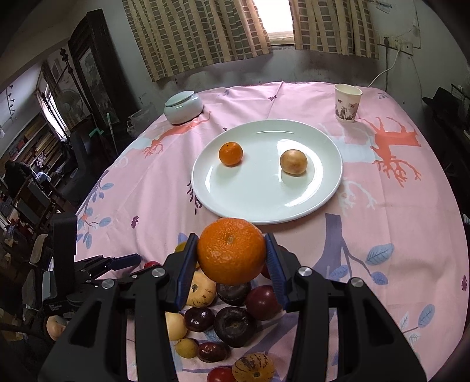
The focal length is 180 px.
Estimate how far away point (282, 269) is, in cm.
7.7
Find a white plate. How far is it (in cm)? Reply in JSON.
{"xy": [323, 188], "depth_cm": 24.2}
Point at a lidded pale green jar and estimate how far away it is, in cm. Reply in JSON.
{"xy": [184, 106], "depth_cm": 52.1}
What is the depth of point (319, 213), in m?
0.230
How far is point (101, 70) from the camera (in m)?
0.978
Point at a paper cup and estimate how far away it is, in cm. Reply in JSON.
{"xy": [347, 102], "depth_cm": 30.6}
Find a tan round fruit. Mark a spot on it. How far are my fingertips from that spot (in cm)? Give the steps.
Where the fingertips would meet: at (234, 241), depth ≈ 12.9 cm
Tan round fruit: at (293, 162), depth ≈ 26.8 cm
Forward = object depth - fingertip depth = 26.8 - 12.9 = 13.9 cm
Right of the fingertips ≈ 9.3 cm
Down from the fingertips ≈ -8.3 cm
Total distance = √(forward² + right² + down²) = √(13.9² + 9.3² + (-8.3)²) = 18.7 cm
